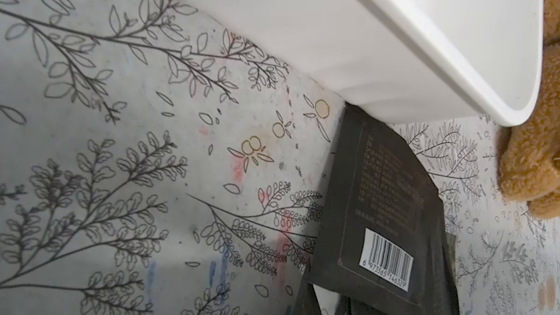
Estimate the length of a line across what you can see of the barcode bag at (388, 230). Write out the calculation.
True size ≈ 8.3 cm
Edges: (372, 307), (407, 143)
Apparent size = √((407 − 372)² + (307 − 143)²) = 168 px
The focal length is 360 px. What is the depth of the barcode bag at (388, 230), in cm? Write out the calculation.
Distance from the camera = focal length × true size ÷ apparent size = 360 × 8.3 ÷ 168 = 17.8 cm
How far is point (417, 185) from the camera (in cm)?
19.2
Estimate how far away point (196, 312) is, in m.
0.12
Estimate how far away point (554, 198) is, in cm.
35.0
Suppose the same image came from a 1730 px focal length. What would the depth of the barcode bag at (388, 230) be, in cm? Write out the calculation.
Distance from the camera = focal length × true size ÷ apparent size = 1730 × 8.3 ÷ 168 = 85.5 cm
